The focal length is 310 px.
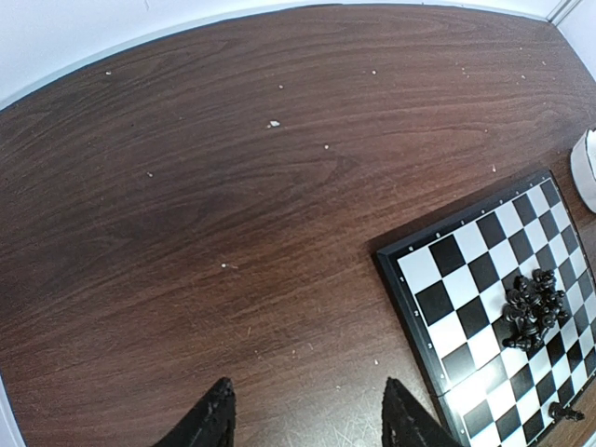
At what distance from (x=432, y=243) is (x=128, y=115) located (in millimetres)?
323

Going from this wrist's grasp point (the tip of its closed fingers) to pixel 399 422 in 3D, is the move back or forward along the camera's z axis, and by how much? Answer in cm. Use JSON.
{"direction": "back", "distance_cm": 2.0}

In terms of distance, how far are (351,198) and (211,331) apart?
6.55 inches

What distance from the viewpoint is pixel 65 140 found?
25.8 cm

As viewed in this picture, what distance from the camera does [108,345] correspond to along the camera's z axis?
0.221 m

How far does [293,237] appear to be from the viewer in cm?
26.5

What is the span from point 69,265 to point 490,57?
597 mm

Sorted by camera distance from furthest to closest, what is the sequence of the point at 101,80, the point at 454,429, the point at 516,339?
1. the point at 101,80
2. the point at 516,339
3. the point at 454,429

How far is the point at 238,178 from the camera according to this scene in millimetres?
271

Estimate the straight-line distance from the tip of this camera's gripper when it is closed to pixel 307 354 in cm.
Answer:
15.7

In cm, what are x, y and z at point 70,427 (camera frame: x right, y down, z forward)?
(-21.8, 18.0, 19.5)

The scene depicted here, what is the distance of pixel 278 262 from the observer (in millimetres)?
259

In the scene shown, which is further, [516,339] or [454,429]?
[516,339]

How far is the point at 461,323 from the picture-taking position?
0.818ft

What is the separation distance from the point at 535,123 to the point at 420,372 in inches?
14.80

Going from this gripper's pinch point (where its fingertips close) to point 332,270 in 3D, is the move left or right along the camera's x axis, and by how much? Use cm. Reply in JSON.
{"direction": "right", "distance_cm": 2.1}

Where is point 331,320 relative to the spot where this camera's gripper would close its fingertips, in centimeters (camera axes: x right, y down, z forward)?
(2.0, 2.0, 16.0)

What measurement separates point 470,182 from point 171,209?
0.987 feet

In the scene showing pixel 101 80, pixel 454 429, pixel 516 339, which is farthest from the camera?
pixel 101 80

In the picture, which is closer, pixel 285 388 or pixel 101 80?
pixel 285 388

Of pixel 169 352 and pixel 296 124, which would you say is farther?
pixel 296 124

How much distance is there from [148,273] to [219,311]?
2.73 inches

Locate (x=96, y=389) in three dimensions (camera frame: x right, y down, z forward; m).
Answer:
(-0.184, 0.137, 0.210)

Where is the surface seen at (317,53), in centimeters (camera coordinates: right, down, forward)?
(1.2, -20.5, 32.0)

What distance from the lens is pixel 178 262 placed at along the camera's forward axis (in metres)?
0.247

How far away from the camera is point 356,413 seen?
23.6cm

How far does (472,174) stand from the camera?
0.308 metres
